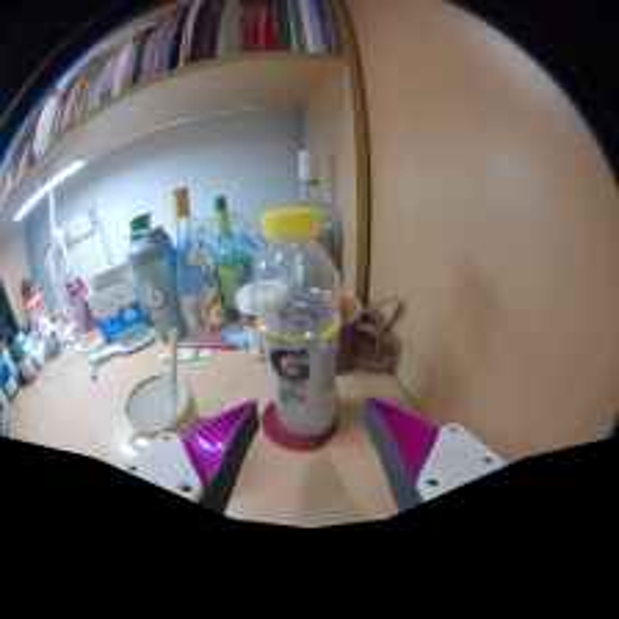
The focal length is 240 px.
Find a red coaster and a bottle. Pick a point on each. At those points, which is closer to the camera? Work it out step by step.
Red coaster: at (299, 443), depth ~ 25.1 cm
Bottle: at (299, 332), depth ~ 17.3 cm
Comparison: 17.3 < 25.1
Answer: bottle
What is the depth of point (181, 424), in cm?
20.6
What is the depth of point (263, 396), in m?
0.321
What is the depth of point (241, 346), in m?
0.414
